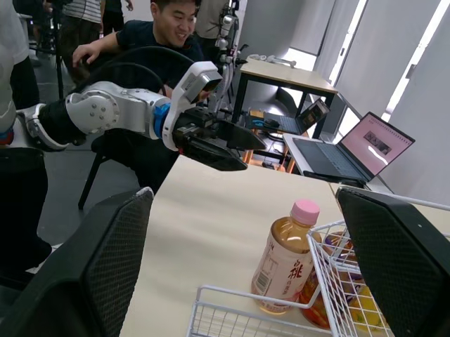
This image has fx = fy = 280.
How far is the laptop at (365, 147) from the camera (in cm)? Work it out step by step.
Physical size ≈ 34.5 cm
Endpoints: (311, 167), (404, 134)
Size in pixels = sqrt((404 - 311)^2 + (167 - 134)^2) = 99 px
Depth = focal length * physical size / size in pixels = 280 * 34.5 / 99 = 97.6 cm
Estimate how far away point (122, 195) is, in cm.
8.4
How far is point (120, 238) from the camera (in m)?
0.07
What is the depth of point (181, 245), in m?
0.43
